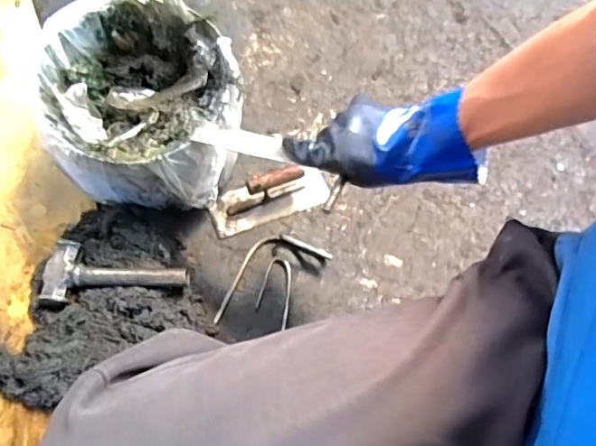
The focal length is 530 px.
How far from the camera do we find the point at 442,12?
1.089 meters

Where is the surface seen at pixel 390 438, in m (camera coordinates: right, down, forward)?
(0.053, 0.123, 0.306)

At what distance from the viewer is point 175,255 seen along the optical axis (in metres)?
0.845

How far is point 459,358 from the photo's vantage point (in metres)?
0.337

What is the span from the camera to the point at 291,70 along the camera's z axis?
3.362ft

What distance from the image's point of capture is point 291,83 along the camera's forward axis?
1009mm

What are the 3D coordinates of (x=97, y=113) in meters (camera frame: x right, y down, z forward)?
(-0.335, -0.183, 0.884)

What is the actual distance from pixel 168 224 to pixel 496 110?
54.6cm

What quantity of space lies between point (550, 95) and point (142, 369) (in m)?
0.380

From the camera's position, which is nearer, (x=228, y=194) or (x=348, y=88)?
(x=228, y=194)

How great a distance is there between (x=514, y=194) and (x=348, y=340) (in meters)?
0.668

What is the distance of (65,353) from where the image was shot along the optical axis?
0.750m

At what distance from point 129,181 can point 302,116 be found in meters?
0.356

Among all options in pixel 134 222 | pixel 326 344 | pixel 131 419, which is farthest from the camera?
pixel 134 222

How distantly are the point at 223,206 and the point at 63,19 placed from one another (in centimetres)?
37.7

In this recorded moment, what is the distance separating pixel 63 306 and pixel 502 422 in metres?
0.669

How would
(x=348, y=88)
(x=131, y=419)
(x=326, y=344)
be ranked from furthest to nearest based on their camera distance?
(x=348, y=88) → (x=326, y=344) → (x=131, y=419)

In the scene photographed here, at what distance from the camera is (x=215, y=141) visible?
71.4 centimetres

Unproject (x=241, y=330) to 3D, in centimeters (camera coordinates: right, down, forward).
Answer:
(-8.6, 16.3, 80.2)

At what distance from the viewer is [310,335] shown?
0.336m

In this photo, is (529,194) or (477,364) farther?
(529,194)

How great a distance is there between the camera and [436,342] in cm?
33.5
